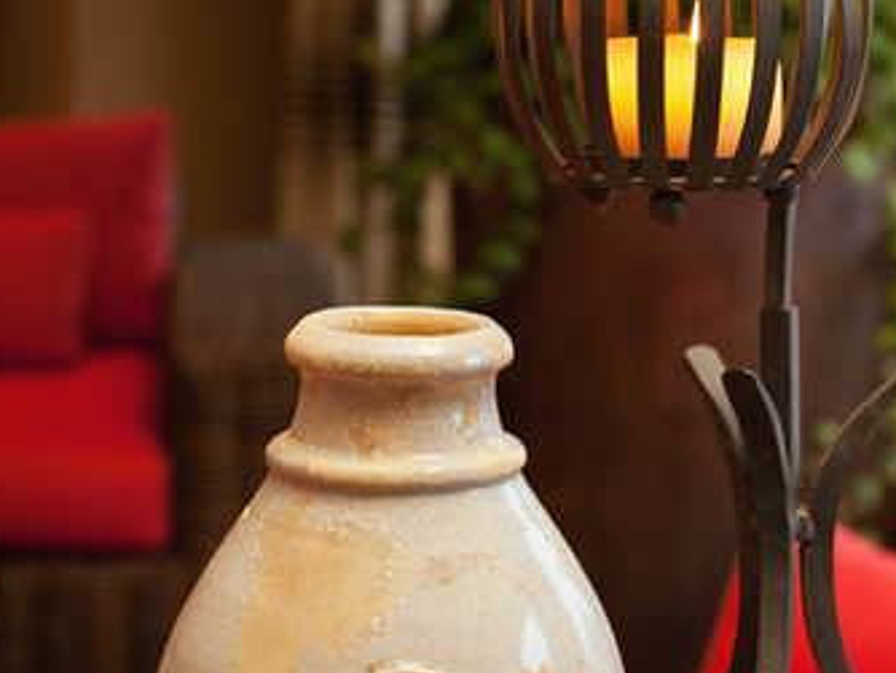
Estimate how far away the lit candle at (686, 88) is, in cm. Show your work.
Edge pixels: (607, 78), (781, 78)
Actual size ≈ 8.9 cm
Size in pixels = 781 − 607 = 174 px
Focal length ≈ 1900 px
Distance = focal length × actual size / size in pixels = 1900 × 8.9 / 174 = 97.2 cm
